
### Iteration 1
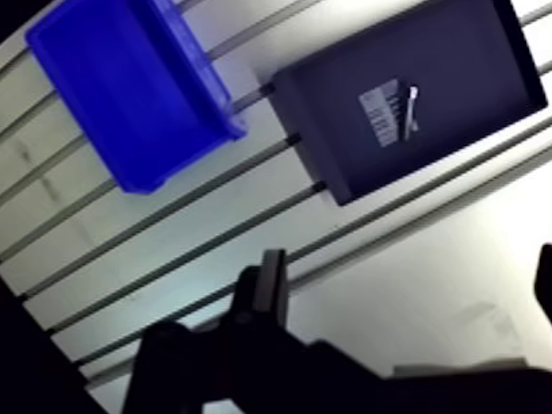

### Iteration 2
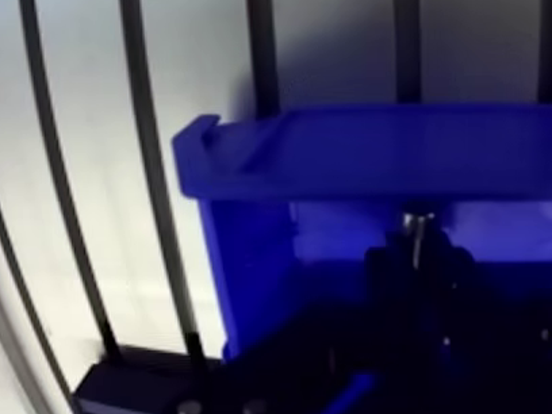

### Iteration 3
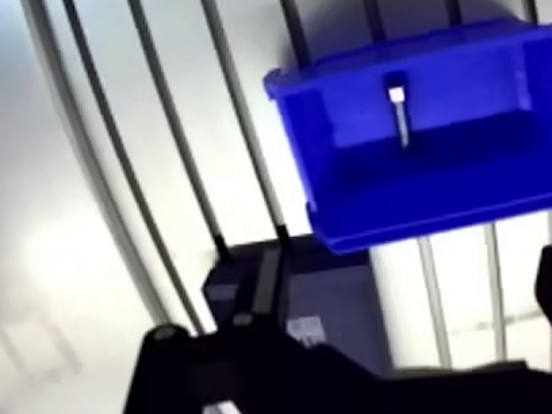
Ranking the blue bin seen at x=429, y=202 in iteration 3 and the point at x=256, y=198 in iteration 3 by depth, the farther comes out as the point at x=256, y=198 in iteration 3.
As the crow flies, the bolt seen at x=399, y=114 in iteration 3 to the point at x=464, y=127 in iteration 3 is 0.046 m.
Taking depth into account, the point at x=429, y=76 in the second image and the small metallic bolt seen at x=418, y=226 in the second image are 0.051 m apart.
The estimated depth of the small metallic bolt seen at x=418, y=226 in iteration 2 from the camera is 0.165 m.
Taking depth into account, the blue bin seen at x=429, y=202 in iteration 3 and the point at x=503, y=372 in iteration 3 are 0.204 m apart.
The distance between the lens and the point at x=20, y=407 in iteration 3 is 0.532 m.
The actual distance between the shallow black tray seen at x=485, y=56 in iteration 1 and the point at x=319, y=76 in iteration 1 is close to 0.147 m.
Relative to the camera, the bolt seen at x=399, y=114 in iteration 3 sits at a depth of 0.316 m.
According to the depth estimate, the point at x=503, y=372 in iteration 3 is 0.101 m from the camera.
